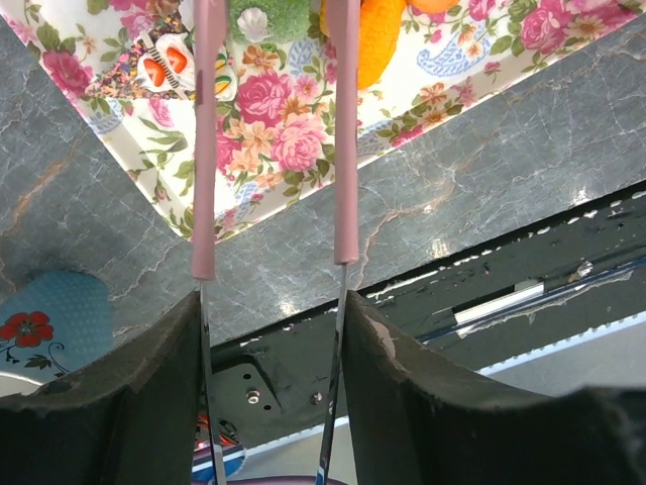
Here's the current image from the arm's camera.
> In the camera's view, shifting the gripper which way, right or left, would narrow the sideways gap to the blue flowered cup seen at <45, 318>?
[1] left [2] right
[1] left
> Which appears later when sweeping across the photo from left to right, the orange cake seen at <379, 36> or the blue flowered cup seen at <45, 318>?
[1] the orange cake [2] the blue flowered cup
[1] the orange cake
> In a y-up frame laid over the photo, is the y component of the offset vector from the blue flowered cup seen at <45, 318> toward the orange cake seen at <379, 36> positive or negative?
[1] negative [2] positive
[2] positive
